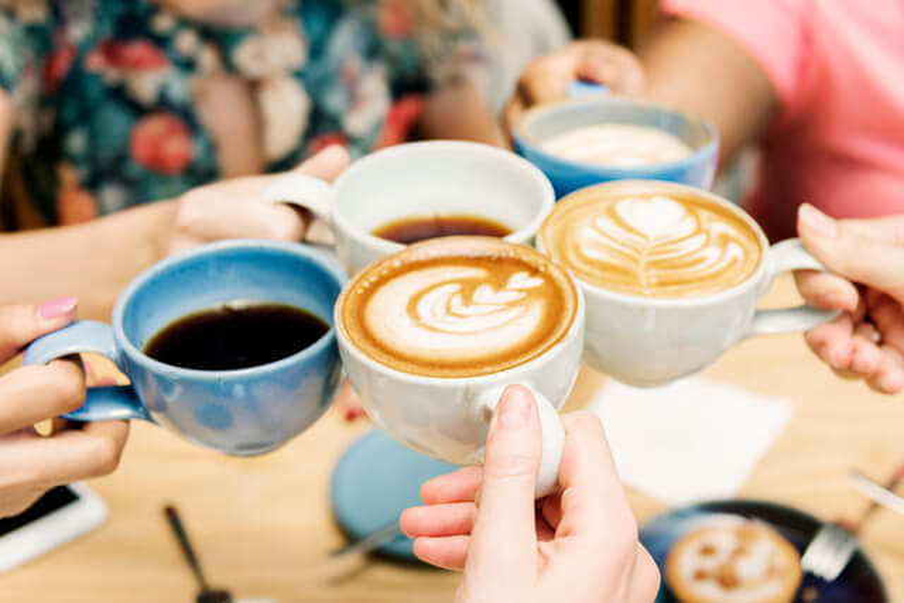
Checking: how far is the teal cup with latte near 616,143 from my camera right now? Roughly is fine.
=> approximately 669 millimeters
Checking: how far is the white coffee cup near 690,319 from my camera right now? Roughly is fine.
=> approximately 517 millimeters
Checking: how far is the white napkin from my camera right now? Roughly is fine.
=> approximately 681 millimeters
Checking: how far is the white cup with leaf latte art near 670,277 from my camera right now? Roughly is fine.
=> approximately 539 millimeters
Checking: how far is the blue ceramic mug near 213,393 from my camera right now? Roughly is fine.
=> approximately 496 millimeters
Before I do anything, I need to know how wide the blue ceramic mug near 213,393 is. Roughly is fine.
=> approximately 93 millimeters
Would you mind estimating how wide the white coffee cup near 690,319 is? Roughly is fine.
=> approximately 115 millimeters
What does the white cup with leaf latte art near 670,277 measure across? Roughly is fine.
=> approximately 96 millimeters
